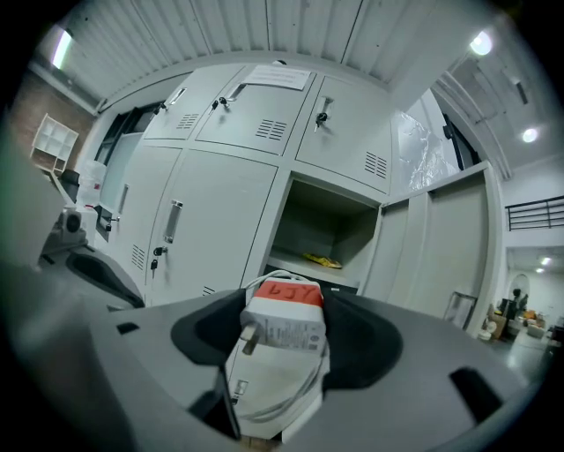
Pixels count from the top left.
**Compare the depth of the point at column 253, row 140 and the point at column 300, row 347. Which is farther?
[A] the point at column 300, row 347
[B] the point at column 253, row 140**
B

**What's the 3D distance the point at column 253, row 140 to the point at column 300, row 347?
[A] 0.756 m
[B] 0.385 m**
B

**Find the distance between the point at column 248, row 136 and the camera.
[A] 0.156 m
[B] 0.302 m**
B

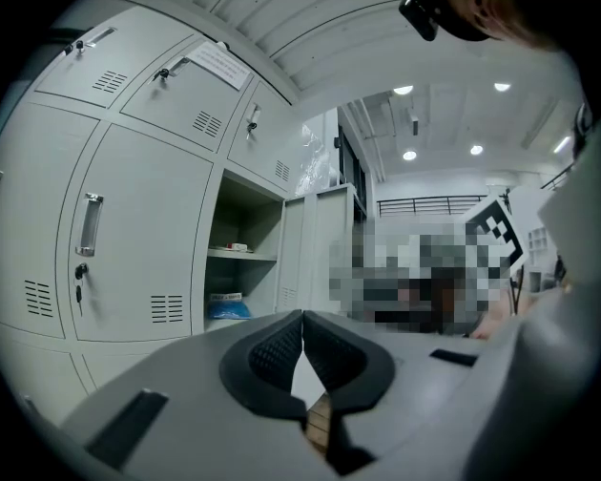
**Compare the depth of the point at column 381, row 190 and the point at column 343, row 188. Which is farther?
[A] the point at column 381, row 190
[B] the point at column 343, row 188**
A

**What's the 3D distance the point at column 321, row 202 to the point at column 381, row 190?
[A] 11.059 m
[B] 6.481 m**
B

**Find the distance between the point at column 396, row 200 and the camera.
[A] 3.233 m
[B] 2.018 m
[C] 5.178 m**
C

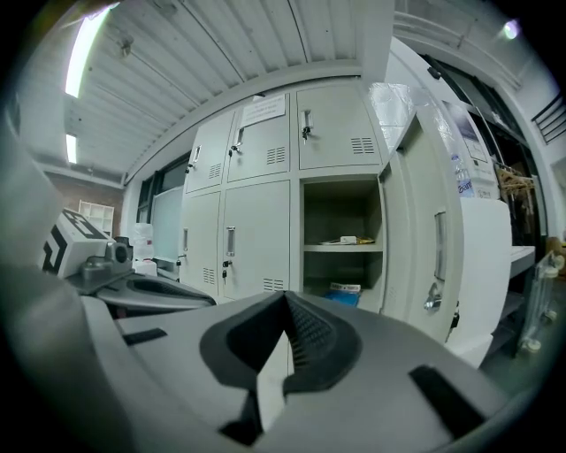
**Compare the depth of the point at column 370, row 199 and the point at column 172, row 236. Which is farther?
[A] the point at column 370, row 199
[B] the point at column 172, row 236**
B

**What's the 3D distance the point at column 170, row 173 to the point at column 405, row 253?
[A] 7.292 m
[B] 3.569 m**
B

**Find the distance between the point at column 170, row 173 and the camera.
[A] 4.627 m
[B] 2.237 m**
B

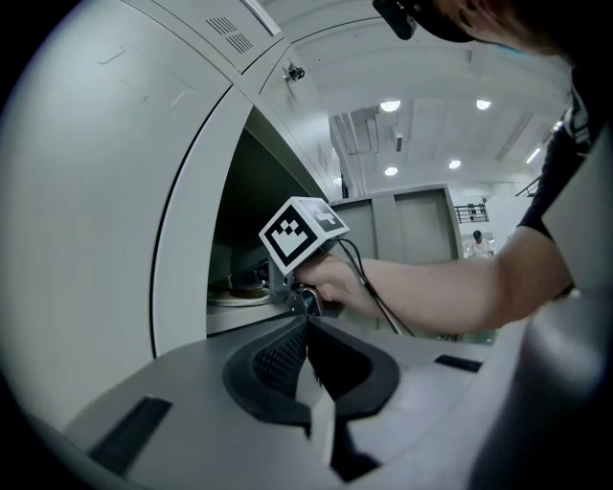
**Compare the depth of the point at column 384, row 127 and the point at column 428, row 180. Which is farther?
[A] the point at column 384, row 127
[B] the point at column 428, row 180**
B

**What's the 3D distance the point at column 384, row 127 to the point at column 386, row 277?
[A] 5.234 m
[B] 10.868 m**
A

**Find the distance between the point at column 370, row 285 and the camera.
[A] 0.156 m
[B] 0.102 m**
A

